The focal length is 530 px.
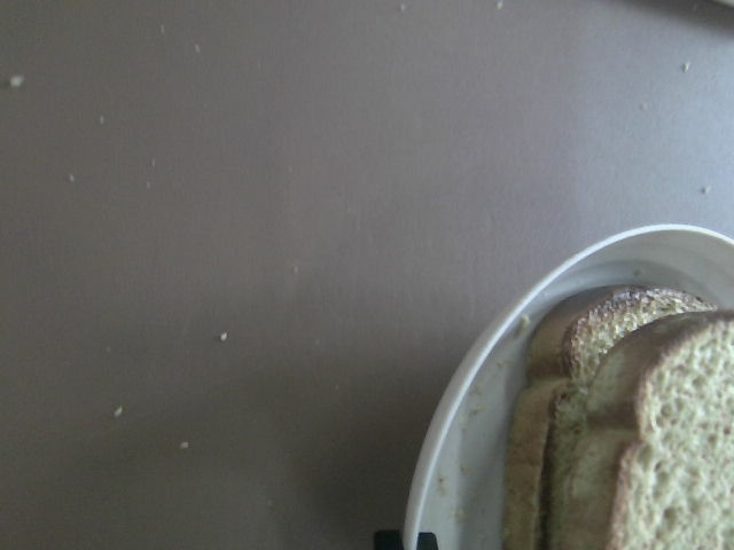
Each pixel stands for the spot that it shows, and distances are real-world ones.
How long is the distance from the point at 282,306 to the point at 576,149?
15.3 cm

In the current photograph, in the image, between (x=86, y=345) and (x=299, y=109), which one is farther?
(x=299, y=109)

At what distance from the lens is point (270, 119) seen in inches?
7.99

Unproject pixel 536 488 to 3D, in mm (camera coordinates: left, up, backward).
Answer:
(-51, -64, -163)

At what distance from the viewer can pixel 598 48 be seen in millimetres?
254

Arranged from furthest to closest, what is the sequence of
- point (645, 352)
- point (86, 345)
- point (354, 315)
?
point (354, 315)
point (86, 345)
point (645, 352)

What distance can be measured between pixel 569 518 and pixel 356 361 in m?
0.09

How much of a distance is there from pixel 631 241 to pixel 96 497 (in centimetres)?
20.0

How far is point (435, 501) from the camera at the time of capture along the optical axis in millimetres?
164

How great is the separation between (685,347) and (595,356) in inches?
0.97

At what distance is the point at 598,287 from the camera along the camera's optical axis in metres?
0.19

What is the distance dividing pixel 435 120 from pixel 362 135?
0.03 meters

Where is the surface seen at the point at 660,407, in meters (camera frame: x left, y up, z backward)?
(-0.082, -0.036, -0.150)

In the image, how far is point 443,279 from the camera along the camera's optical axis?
220 millimetres

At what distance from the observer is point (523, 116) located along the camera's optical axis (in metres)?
0.24

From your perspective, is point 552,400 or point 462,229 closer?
point 552,400

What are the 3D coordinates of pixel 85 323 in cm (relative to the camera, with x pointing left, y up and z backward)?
(9.4, -1.5, -17.8)

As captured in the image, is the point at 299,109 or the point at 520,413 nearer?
the point at 520,413

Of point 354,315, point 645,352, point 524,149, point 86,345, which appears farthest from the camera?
point 524,149

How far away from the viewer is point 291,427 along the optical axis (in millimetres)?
196

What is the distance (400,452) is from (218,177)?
0.12 meters

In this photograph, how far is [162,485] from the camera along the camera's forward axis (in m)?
0.18

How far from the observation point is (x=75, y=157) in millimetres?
181
